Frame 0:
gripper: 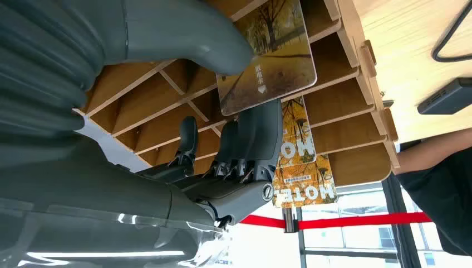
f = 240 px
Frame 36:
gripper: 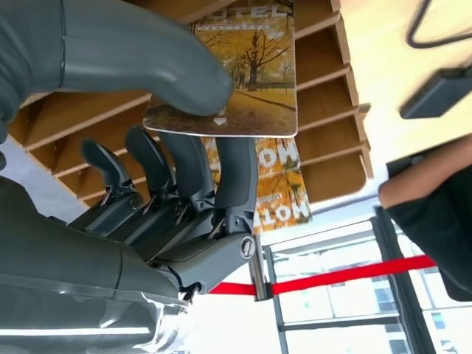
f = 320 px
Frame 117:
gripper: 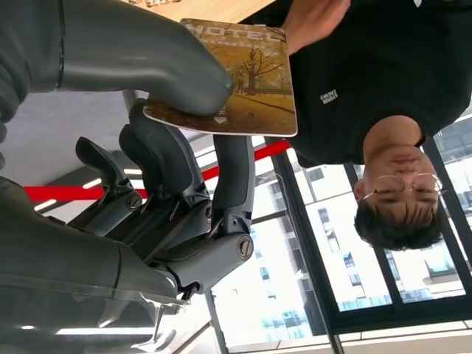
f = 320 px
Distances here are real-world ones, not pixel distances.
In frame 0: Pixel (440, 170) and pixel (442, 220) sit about 12.7 cm from each other.
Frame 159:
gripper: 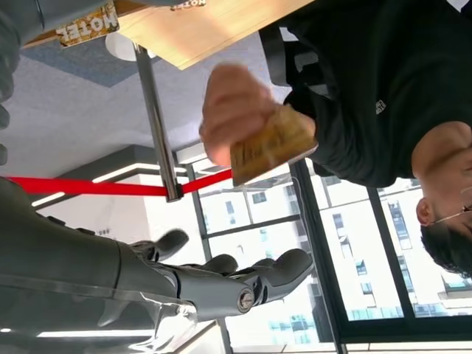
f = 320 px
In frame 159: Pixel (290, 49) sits 77.9 cm from the camera.
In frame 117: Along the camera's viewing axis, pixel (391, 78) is 68.7 cm out.
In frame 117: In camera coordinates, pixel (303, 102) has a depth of 79.6 cm.
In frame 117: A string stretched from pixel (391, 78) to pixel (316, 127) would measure 18.6 cm.
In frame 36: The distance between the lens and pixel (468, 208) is 69.3 cm.
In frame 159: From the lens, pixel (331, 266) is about 334.0 cm away.
